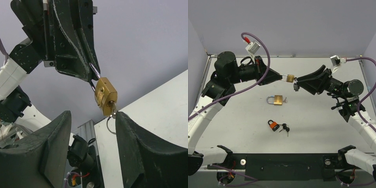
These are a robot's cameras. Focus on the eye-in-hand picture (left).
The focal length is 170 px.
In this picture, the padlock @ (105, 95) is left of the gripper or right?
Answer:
Right.
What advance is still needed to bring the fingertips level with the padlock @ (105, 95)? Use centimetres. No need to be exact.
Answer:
2 centimetres.
